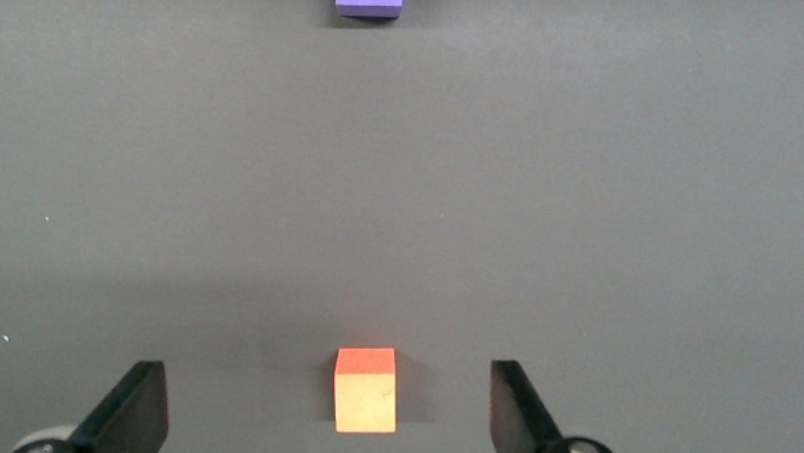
What gripper opening do I need for the orange block?
Options: 56.8 cm | 27.3 cm | 13.1 cm | 6.3 cm
-> 6.3 cm
what is distance of the orange block to the camera
Options: 23.2 cm | 85.7 cm | 35.8 cm | 55.4 cm
-> 55.4 cm
